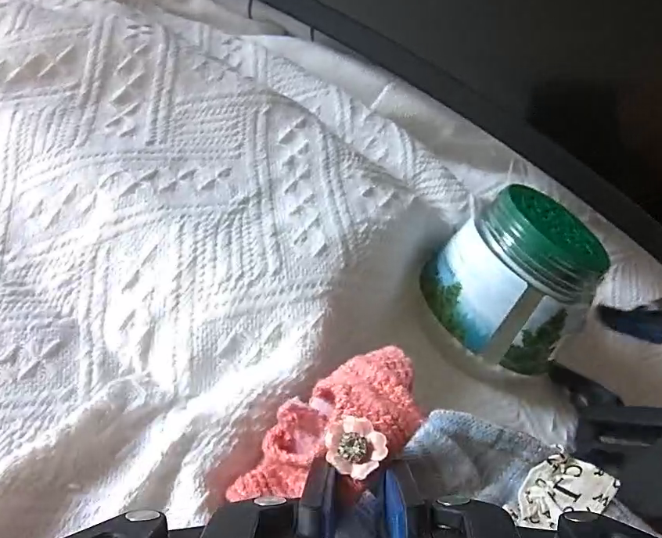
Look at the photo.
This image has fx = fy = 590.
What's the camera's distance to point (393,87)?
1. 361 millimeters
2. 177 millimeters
1.
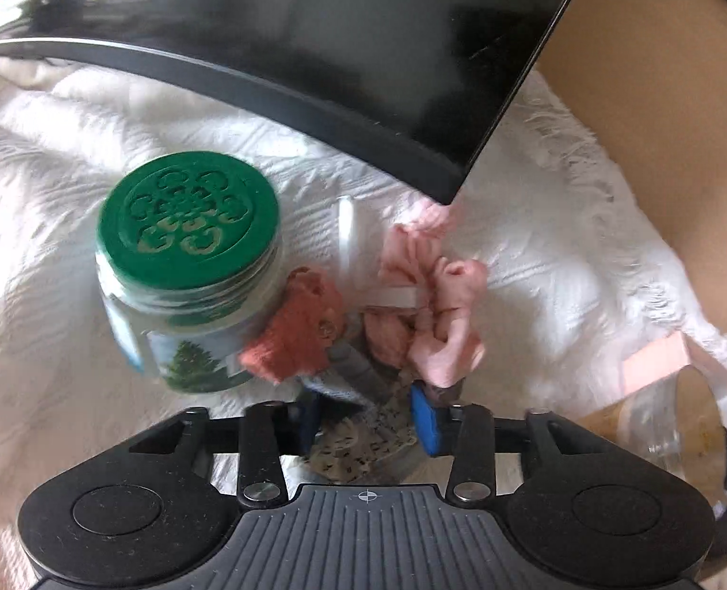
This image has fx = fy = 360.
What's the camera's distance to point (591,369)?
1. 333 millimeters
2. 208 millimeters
2.
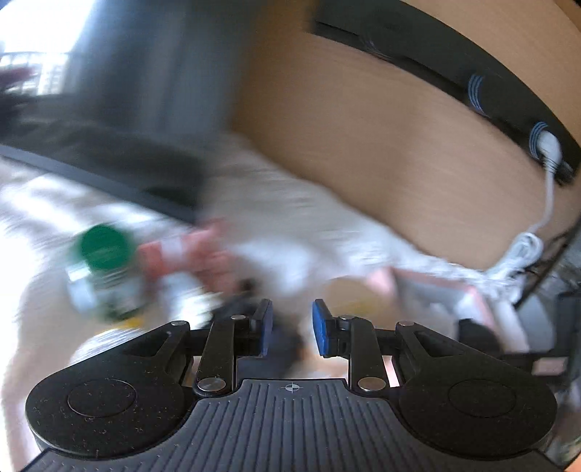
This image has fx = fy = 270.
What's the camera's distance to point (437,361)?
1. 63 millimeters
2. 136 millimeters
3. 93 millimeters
1.
